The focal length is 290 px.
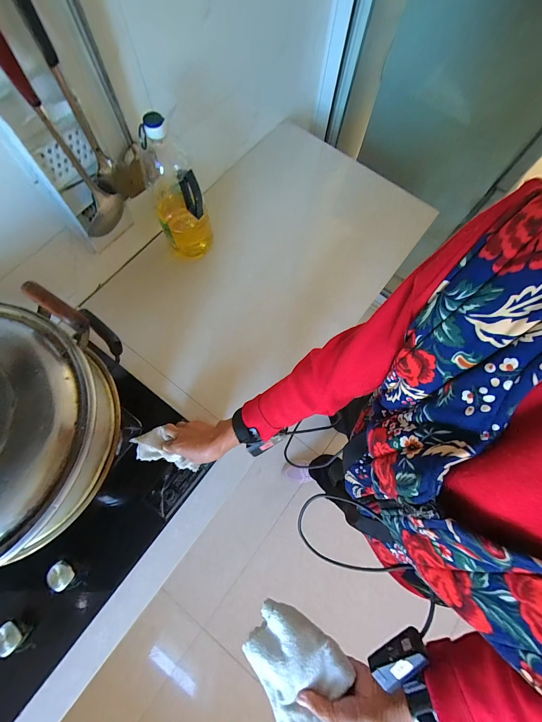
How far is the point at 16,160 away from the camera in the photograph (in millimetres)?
416

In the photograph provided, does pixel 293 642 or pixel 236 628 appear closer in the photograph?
pixel 293 642

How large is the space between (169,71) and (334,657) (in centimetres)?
119.1

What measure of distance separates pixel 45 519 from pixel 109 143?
55.7cm

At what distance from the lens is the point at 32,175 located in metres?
0.439

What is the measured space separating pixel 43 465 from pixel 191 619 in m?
1.189

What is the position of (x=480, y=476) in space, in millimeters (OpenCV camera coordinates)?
(135, 74, 187)

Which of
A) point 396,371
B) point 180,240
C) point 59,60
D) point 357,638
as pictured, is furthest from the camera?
point 357,638

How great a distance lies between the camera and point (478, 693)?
1.000ft

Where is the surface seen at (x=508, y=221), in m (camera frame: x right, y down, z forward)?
(0.139, -0.082, 0.169)

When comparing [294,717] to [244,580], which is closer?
[294,717]

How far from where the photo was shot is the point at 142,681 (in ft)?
3.412

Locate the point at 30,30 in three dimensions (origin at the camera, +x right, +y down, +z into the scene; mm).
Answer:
(-285, -391, 341)

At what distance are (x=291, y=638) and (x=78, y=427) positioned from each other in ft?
1.366

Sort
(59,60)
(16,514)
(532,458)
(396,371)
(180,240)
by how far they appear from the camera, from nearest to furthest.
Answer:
(532,458) → (396,371) → (16,514) → (59,60) → (180,240)

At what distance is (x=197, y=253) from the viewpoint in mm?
702

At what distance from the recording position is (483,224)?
182mm

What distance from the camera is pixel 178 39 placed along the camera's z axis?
1.973 ft

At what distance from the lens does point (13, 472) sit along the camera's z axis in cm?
30.9

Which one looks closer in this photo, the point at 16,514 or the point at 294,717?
the point at 16,514

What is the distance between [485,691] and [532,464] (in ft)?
1.099

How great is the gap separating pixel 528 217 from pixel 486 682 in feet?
1.487

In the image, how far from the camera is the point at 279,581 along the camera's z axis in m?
1.166
